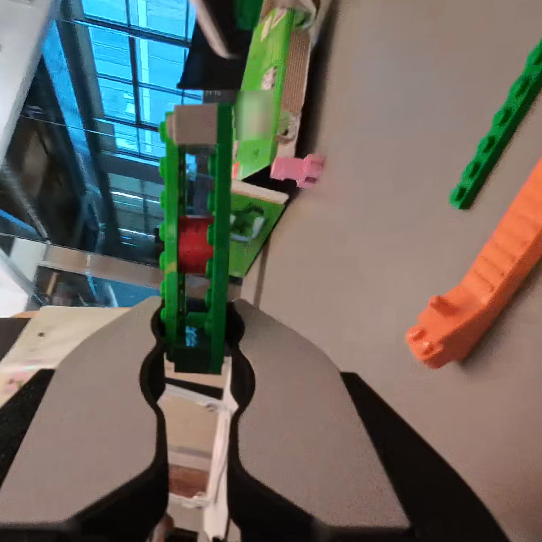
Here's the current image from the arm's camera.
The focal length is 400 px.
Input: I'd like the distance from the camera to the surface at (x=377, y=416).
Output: 8.5 cm.
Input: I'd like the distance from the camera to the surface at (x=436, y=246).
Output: 17.0 cm.
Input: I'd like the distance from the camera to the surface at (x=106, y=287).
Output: 440.6 cm.
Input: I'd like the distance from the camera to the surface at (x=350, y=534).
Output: 6.0 cm.
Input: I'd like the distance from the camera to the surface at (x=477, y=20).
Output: 19.3 cm.
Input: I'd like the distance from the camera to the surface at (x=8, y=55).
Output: 305.4 cm.
